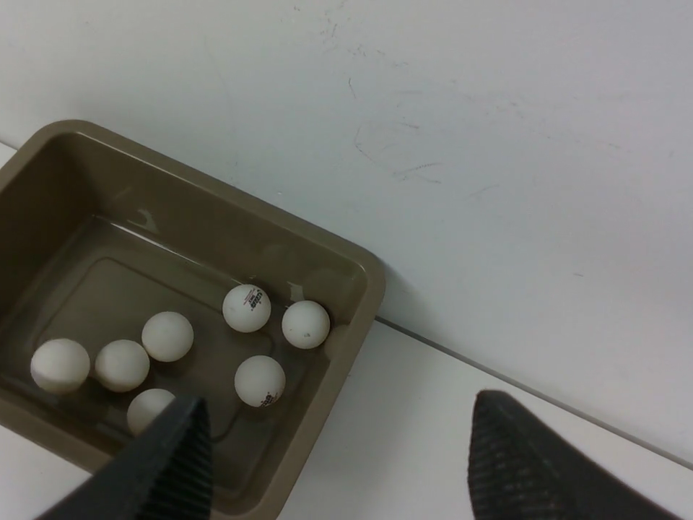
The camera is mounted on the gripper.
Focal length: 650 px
<question>Estimate depth: the point at x=663, y=30. Answer in m.</question>
<answer>0.277</answer>
<question>Estimate depth: the point at x=508, y=367. Answer in m.</question>
<answer>0.550</answer>
<question>Estimate how far from the lens the point at x=630, y=270 is. Answer in m.</question>
<answer>0.399</answer>
<question>Does the point at x=395, y=234 appear deeper in the image than the point at x=668, y=460? Yes or no?</question>
<answer>No.</answer>
